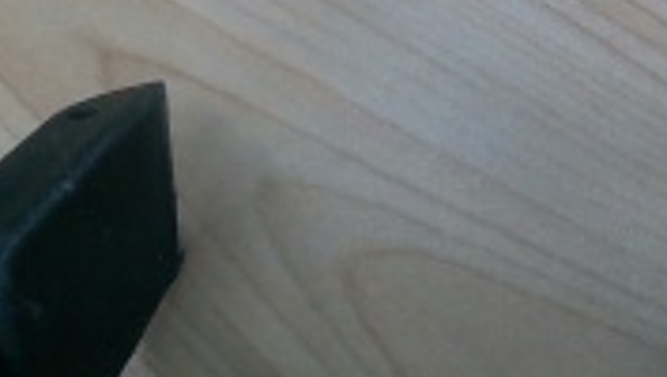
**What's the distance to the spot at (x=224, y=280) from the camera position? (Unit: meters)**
0.104

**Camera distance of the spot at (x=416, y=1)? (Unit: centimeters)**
11.6

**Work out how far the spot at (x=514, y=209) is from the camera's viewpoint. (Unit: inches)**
4.1

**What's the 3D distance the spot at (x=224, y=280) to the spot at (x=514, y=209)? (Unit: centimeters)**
3.7

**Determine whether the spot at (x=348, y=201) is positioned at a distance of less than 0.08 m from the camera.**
No.

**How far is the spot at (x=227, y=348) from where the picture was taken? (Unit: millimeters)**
101

